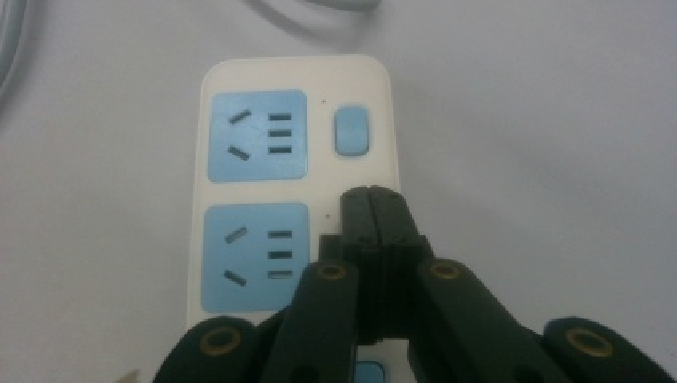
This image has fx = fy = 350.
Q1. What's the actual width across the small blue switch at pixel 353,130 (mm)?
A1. 11 mm.

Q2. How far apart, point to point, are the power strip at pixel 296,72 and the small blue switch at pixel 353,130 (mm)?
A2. 32 mm.

